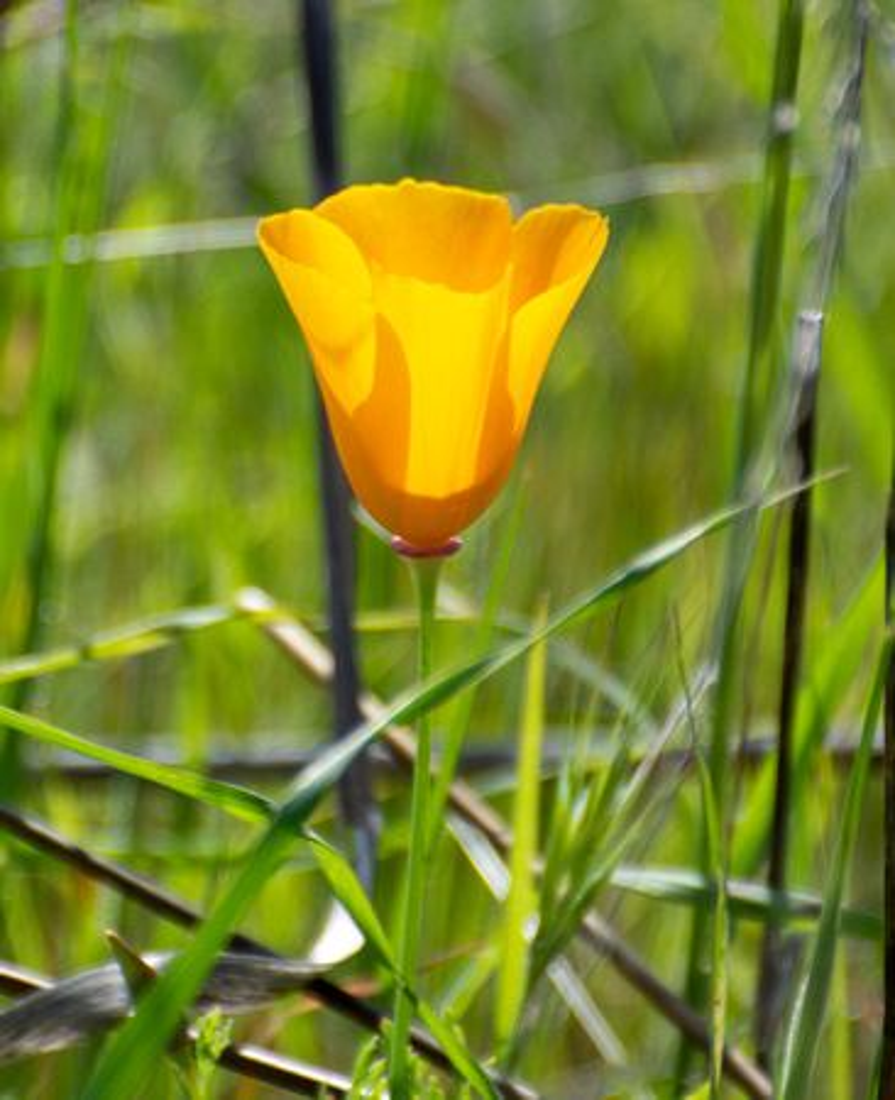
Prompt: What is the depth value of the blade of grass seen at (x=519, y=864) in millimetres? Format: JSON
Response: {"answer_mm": 238}

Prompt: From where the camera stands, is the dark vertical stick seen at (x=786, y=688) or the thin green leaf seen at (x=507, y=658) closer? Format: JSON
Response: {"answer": "thin green leaf"}

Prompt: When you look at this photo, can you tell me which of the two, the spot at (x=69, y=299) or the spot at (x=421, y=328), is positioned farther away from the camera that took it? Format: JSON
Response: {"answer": "spot at (x=69, y=299)"}

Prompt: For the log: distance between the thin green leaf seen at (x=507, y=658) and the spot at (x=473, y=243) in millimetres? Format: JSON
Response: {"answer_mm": 53}

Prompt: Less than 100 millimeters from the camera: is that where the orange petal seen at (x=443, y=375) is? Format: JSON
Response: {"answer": false}

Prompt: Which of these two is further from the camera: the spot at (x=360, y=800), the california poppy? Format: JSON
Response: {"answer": "spot at (x=360, y=800)"}

